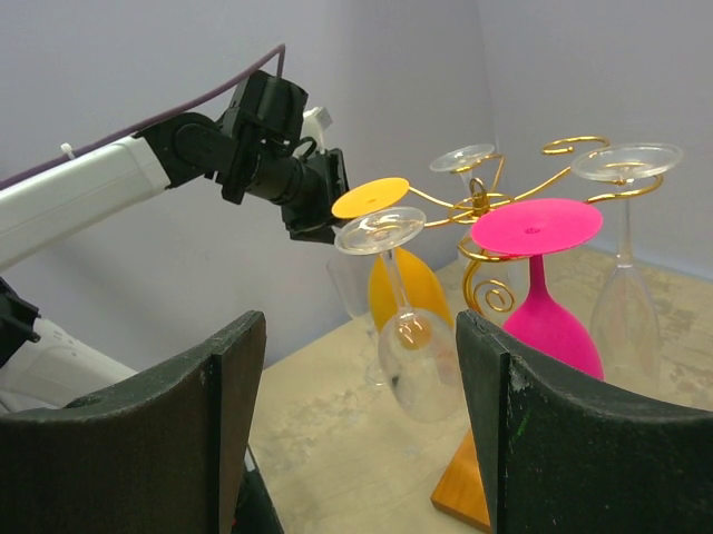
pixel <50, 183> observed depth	36 centimeters.
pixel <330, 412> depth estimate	67 centimeters.
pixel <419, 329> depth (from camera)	36 centimeters.
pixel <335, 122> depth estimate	80 centimeters.
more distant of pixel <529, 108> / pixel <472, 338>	Pixel <529, 108>.
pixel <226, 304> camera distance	81 centimeters.
